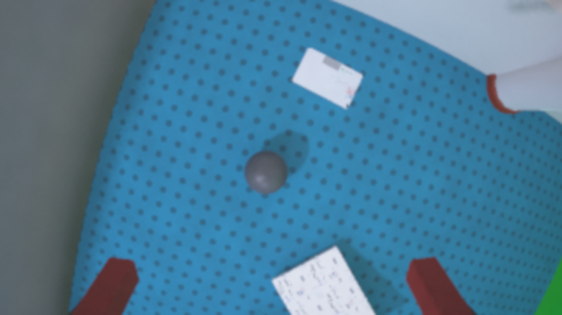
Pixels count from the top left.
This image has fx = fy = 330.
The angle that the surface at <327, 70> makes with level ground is 0 deg.
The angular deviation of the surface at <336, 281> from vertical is 75 deg.
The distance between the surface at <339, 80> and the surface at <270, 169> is 16.0 centimetres.
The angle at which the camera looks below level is 84 deg.
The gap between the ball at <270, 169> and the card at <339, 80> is 9.9 centimetres.
